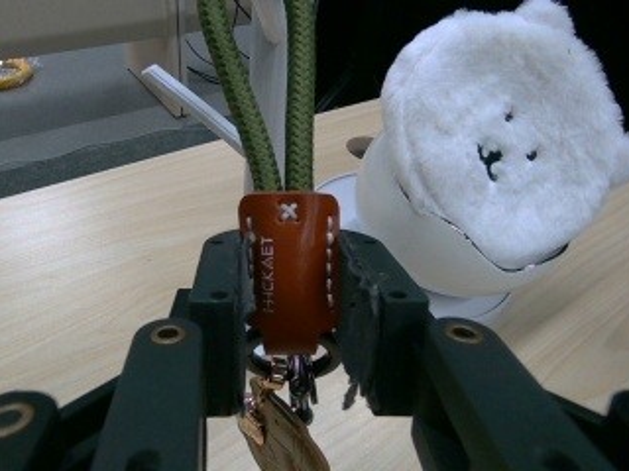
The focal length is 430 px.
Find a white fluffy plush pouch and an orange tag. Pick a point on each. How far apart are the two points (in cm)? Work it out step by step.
White fluffy plush pouch: at (508, 152), depth: about 23.7 cm
Orange tag: at (287, 220), depth: about 9.4 cm
Offset in the image plane: about 14.1 cm
Depth offset = 23.7 - 9.4 = 14.3 cm
Straight-line distance = sqrt(offset in the image plane^2 + depth offset^2) = sqrt(14.1^2 + 14.3^2) = 20.1 cm
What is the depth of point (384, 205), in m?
0.26
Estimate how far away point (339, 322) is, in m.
0.09
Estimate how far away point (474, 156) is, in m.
0.23
